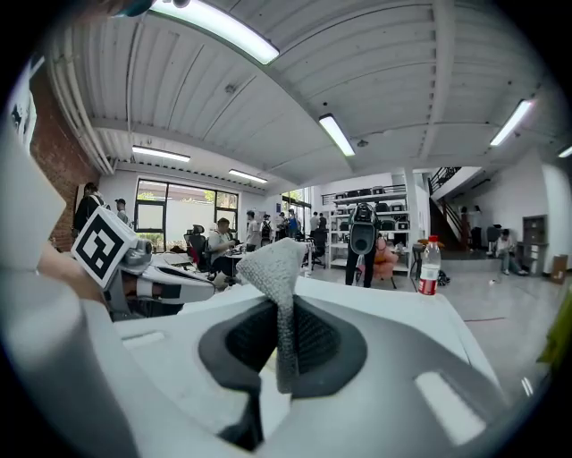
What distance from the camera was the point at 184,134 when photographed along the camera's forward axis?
1.967 m

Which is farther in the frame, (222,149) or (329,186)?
(329,186)

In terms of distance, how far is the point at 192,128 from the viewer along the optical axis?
1.864 meters

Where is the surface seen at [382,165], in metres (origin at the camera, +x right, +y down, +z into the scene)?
(2.672, -1.735, 3.092)

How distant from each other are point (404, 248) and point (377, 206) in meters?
1.185

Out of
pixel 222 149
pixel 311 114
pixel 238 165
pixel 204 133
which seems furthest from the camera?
pixel 238 165

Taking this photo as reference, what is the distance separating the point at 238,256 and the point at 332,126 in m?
2.485

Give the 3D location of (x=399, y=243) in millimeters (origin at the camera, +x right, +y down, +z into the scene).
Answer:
(2616, 361, 2576)

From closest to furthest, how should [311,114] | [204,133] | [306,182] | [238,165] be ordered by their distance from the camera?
[311,114], [204,133], [238,165], [306,182]

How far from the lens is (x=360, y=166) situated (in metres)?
3.485

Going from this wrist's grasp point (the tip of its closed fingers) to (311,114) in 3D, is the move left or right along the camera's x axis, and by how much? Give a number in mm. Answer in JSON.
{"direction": "right", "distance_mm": 385}

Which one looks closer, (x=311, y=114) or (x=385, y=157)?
(x=311, y=114)

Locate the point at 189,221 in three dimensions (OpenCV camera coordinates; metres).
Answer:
(-3.254, -0.225, 3.897)

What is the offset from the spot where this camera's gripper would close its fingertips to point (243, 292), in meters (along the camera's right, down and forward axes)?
(-0.174, 0.216, 0.407)

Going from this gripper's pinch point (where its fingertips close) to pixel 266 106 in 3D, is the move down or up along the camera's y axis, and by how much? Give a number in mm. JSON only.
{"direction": "up", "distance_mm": 1939}

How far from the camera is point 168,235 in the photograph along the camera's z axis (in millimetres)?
3381

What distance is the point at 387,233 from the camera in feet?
9.710

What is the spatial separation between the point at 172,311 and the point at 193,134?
3.228 meters

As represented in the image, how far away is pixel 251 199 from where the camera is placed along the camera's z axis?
210.81 inches

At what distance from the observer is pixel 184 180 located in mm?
3586

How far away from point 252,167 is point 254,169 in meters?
0.409

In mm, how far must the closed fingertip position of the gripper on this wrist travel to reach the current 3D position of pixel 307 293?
477

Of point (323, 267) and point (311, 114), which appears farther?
point (323, 267)

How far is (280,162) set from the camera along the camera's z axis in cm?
351.9

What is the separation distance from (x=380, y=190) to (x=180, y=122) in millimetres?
4531

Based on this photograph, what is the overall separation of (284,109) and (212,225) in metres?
4.127

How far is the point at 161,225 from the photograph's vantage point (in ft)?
10.538
